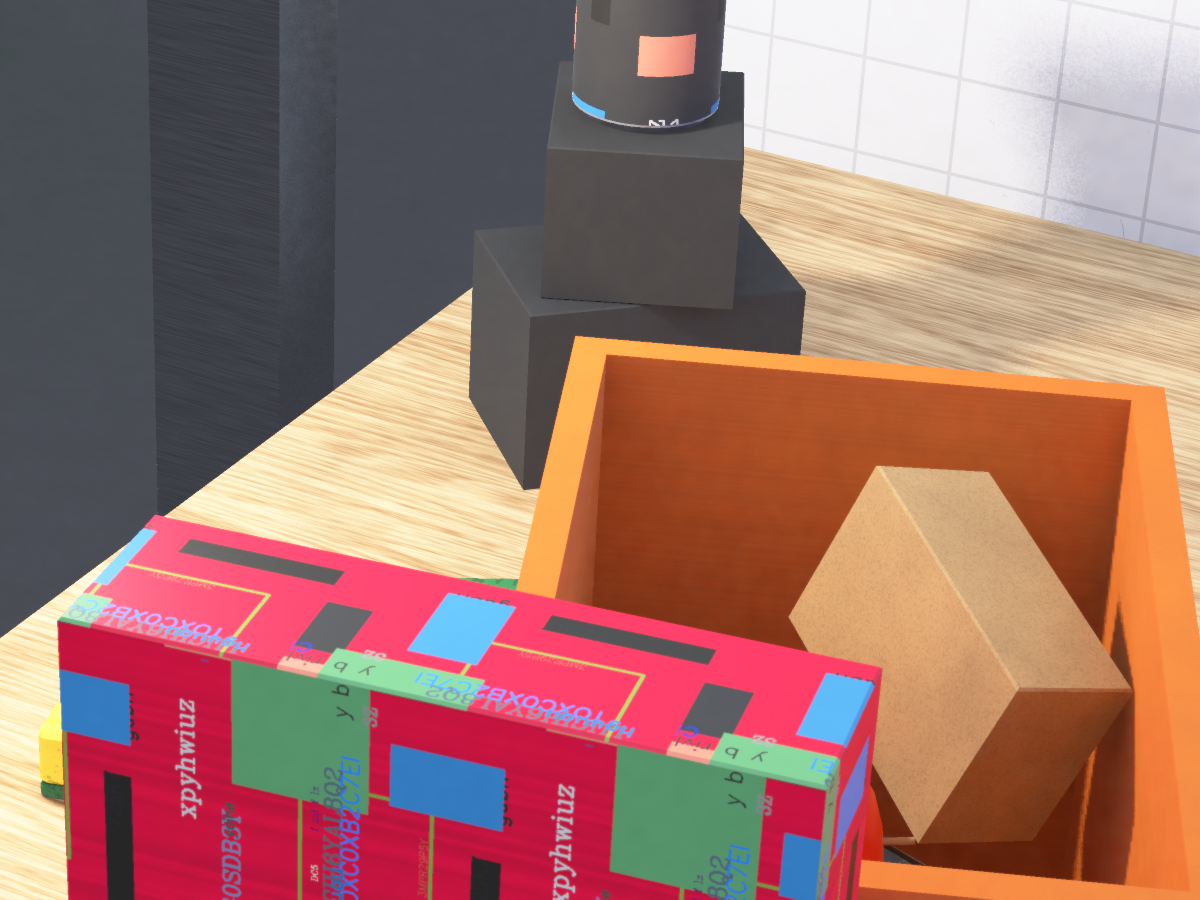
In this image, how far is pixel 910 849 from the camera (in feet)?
3.72

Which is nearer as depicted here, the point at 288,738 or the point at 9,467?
the point at 288,738

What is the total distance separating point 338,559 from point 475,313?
2.346ft

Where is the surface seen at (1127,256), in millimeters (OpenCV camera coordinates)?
(284, -104, 1676)

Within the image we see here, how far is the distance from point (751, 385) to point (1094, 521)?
0.13 metres

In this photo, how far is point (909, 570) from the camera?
98.2 cm

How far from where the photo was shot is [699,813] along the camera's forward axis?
2.274 feet

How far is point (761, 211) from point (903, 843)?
0.77 meters

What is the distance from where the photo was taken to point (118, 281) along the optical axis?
120.22 inches

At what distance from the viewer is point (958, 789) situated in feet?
3.15

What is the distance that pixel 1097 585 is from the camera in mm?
1075

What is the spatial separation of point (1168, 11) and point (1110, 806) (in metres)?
0.73

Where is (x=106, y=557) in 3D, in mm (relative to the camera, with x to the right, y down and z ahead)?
(-411, 89, 2589)

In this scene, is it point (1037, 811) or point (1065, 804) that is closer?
point (1037, 811)

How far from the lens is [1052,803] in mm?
984

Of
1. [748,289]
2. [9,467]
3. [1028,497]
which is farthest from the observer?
[9,467]

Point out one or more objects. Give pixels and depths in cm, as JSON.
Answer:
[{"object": "box", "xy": [643, 206], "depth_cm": 136.5}]

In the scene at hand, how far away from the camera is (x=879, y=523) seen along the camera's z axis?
1.00m
